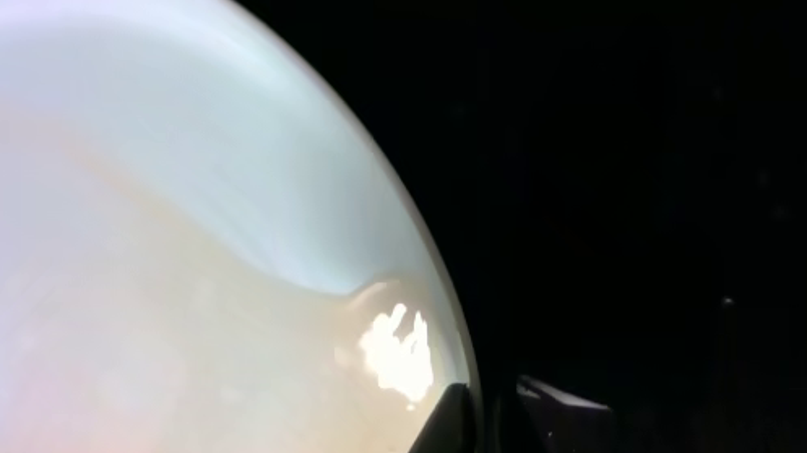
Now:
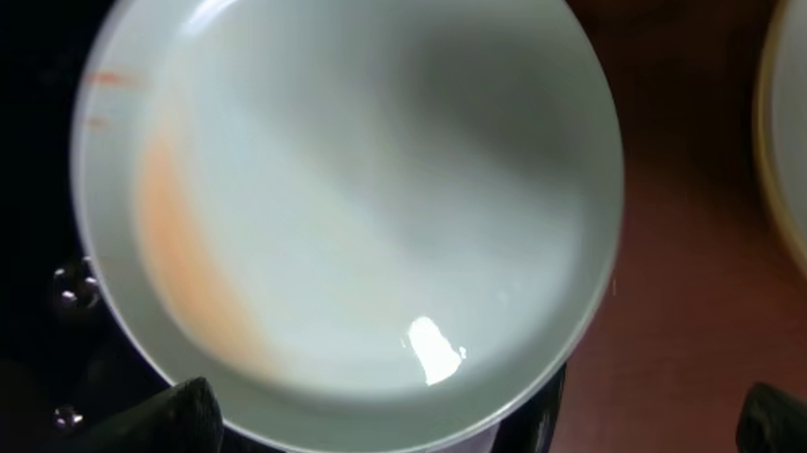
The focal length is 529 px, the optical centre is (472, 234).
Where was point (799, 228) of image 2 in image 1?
out of view
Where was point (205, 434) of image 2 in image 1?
on the gripper
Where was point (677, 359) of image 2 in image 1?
out of view
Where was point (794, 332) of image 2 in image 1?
out of view
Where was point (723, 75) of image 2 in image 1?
out of view
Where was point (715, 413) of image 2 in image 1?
out of view
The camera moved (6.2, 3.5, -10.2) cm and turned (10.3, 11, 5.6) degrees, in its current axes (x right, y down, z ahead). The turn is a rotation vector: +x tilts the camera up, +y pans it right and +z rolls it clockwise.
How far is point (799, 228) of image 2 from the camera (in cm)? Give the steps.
Same point in image 1: out of view, so can't triangulate
Depth by eye: about 19.4 cm
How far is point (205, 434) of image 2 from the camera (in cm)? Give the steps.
Same point in image 1: it moves with the camera, so can't triangulate
Depth by eye: about 9.2 cm
